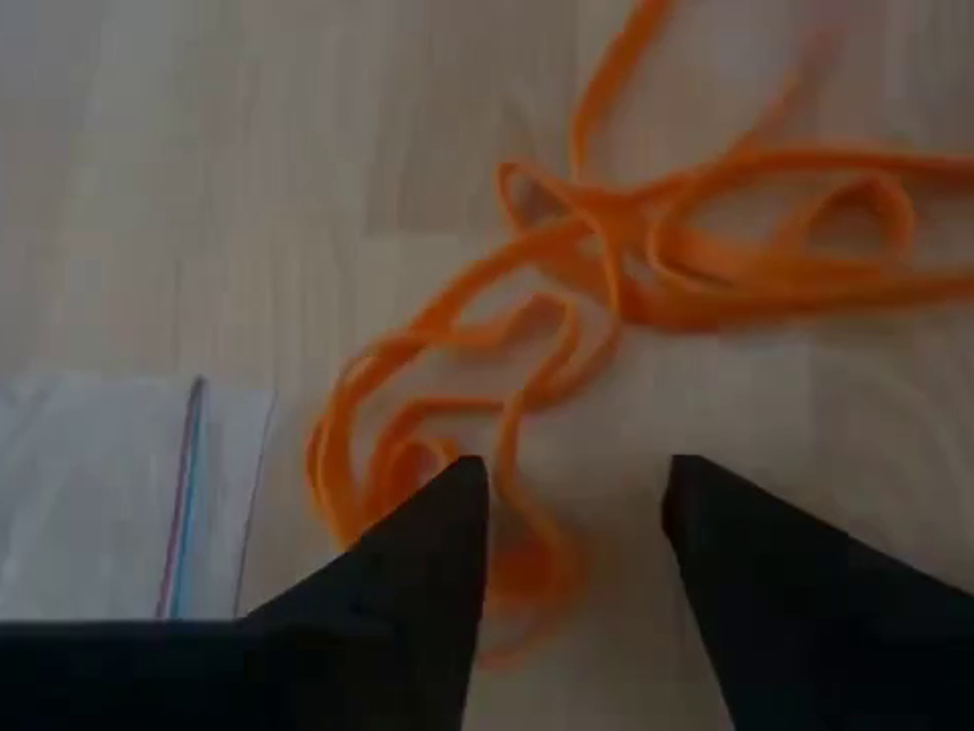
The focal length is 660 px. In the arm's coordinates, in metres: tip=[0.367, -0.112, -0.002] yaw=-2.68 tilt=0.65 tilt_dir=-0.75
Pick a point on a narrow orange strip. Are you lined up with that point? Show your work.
Narrow orange strip: pixel (723, 285)
Spot straight below the gripper: (589, 486)
Error right in the image: about 0.025 m
Error up in the image: about 0.031 m
Image right, in the arm's axes = (cos(yaw), sin(yaw)) = (cos(-2.68), sin(-2.68)) = (-0.895, -0.445)
Image up, in the arm's axes = (-sin(yaw), cos(yaw)) = (0.445, -0.895)
Move = error right * image right + error up * image up = 0.025 * (-0.895, -0.445) + 0.031 * (0.445, -0.895) = (-0.009, -0.039) m
New position = tip + move = (0.367, -0.112) + (-0.009, -0.039) = (0.358, -0.151) m
Length of the move = sqrt((-0.009)^2 + (-0.039)^2) = 0.040 m
Lined up (within 0.02 m)? 0.040 >= 0.02, so no
